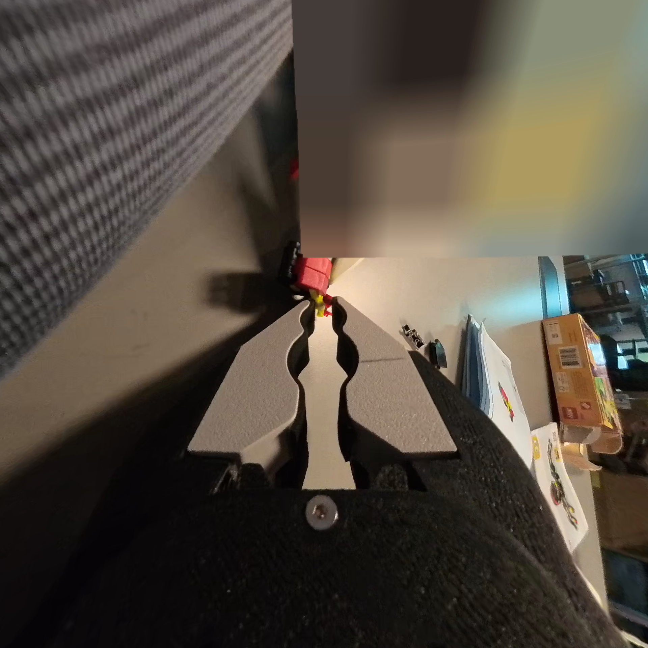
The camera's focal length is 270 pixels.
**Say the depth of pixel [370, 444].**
Its depth is about 6.8 centimeters.

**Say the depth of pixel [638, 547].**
Its depth is about 174.6 centimeters.

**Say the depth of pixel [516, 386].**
Its depth is about 32.6 centimeters.

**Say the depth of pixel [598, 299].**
Its depth is about 338.9 centimeters.

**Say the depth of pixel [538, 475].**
Its depth is about 31.0 centimeters.

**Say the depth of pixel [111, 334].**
Its depth is about 9.9 centimeters.

